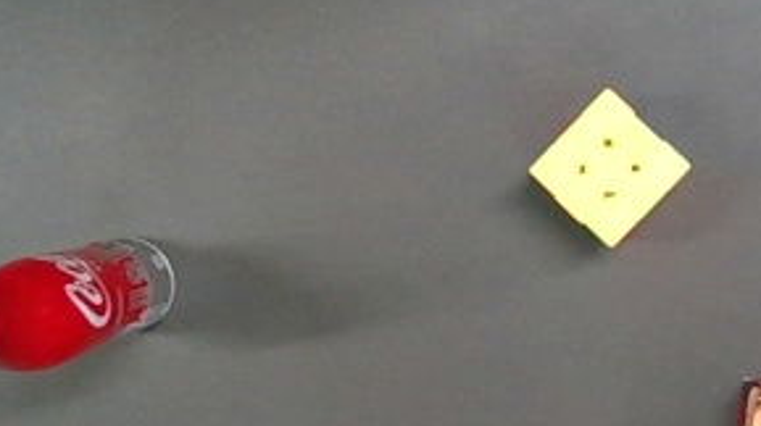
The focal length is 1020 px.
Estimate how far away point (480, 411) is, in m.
0.567
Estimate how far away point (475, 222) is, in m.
0.557
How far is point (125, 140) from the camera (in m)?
0.560
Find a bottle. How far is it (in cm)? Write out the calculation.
Pixel: (43, 311)
Endpoints: (21, 258), (44, 369)
Span in the image = sqrt((44 - 21)**2 + (369 - 258)**2) = 113 px
Physical span ~ 5.1 cm
Distance = focal length * physical span / span in the image = 1020 * 5.1 / 113 = 46.0 cm
